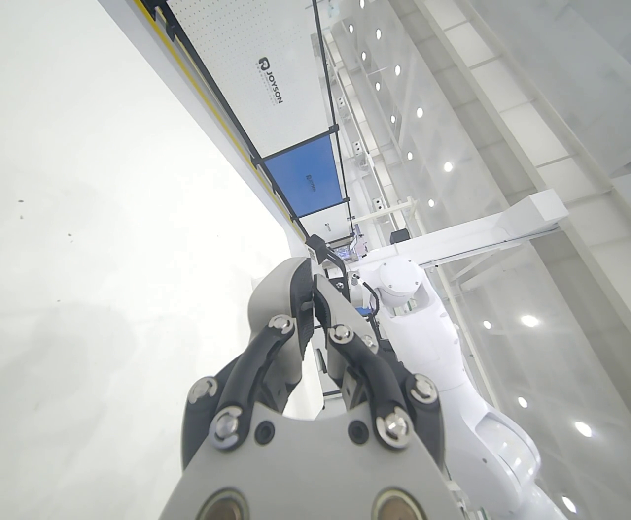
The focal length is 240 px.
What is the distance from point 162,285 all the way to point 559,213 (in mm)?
3321

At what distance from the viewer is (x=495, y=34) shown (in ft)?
7.982

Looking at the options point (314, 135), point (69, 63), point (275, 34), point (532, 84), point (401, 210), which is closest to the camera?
point (69, 63)

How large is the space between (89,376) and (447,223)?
4.828 meters

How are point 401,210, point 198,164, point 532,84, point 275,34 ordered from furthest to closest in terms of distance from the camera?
1. point 401,210
2. point 532,84
3. point 275,34
4. point 198,164

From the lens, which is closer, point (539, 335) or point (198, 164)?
point (198, 164)

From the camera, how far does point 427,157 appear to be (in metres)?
4.057

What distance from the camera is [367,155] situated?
476.0cm

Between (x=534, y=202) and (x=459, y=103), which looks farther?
(x=459, y=103)

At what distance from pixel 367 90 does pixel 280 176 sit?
13.721 feet

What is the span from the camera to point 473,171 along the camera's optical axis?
3294 millimetres

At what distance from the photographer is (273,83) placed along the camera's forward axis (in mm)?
1624

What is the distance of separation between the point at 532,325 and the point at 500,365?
1116 millimetres

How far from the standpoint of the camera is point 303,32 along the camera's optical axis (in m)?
1.379

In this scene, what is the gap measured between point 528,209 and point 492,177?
998 mm

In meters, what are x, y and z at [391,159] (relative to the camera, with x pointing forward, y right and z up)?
(4.861, 1.778, 2.429)

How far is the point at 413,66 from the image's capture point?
376.9 centimetres

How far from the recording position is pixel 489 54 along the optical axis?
8.792 feet

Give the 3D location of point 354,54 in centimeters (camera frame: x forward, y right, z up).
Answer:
(477.2, 97.7, 472.5)

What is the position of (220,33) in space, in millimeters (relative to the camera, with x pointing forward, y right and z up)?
(1339, -550, 1474)

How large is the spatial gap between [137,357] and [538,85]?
3828 millimetres

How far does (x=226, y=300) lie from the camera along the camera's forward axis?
1.137ft
